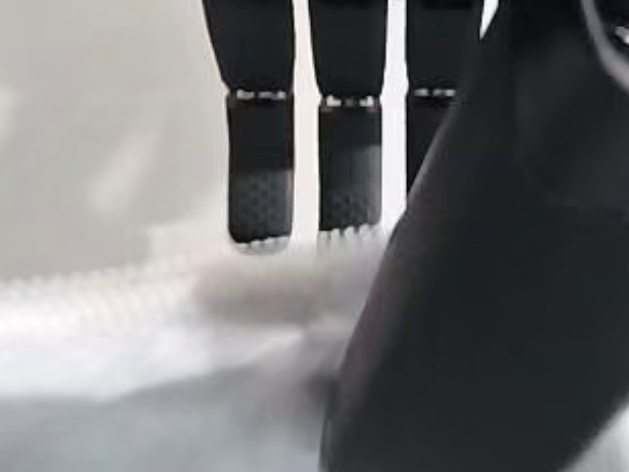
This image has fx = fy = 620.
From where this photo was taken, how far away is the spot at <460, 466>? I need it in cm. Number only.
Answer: 8.8
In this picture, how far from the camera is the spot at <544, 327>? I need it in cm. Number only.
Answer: 6.7
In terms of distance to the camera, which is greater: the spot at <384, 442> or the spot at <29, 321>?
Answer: spot at <29, 321>
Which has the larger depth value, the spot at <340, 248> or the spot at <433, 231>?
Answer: spot at <340, 248>
